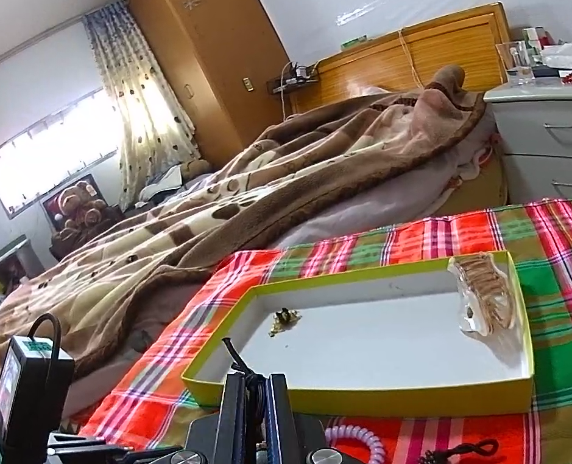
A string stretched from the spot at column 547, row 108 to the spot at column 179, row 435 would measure 94.7 centimetres.
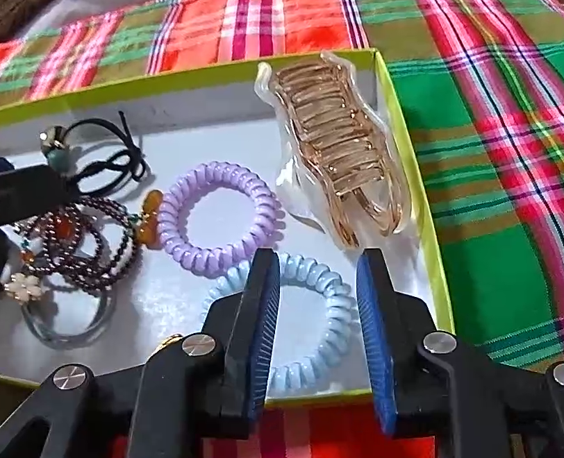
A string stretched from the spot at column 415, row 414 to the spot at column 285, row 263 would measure 10.0 centimetres.
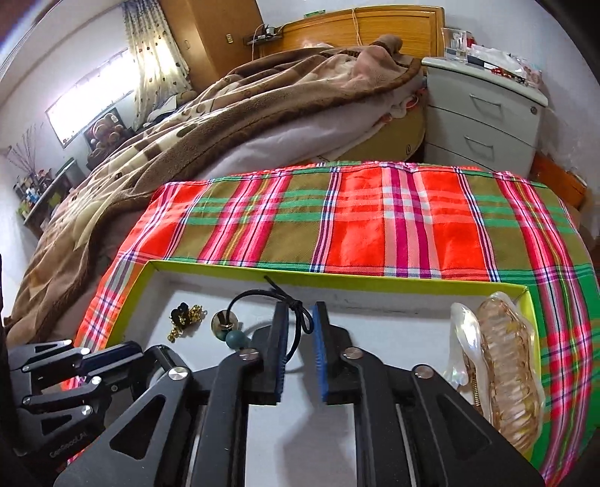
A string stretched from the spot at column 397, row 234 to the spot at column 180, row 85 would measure 256.8 centimetres.
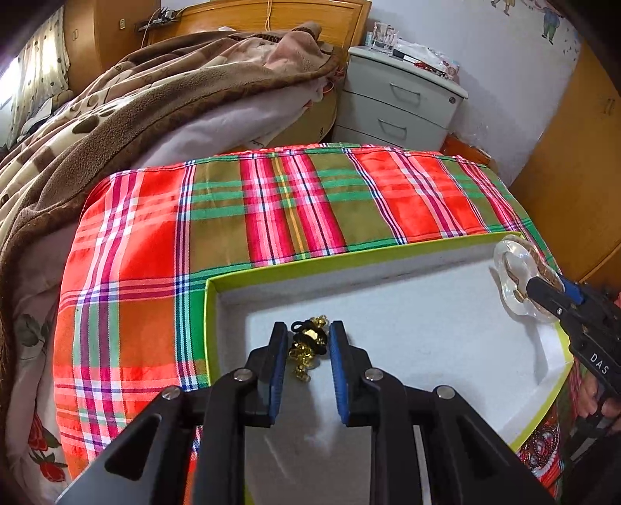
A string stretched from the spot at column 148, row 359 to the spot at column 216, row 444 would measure 9.5 centimetres.
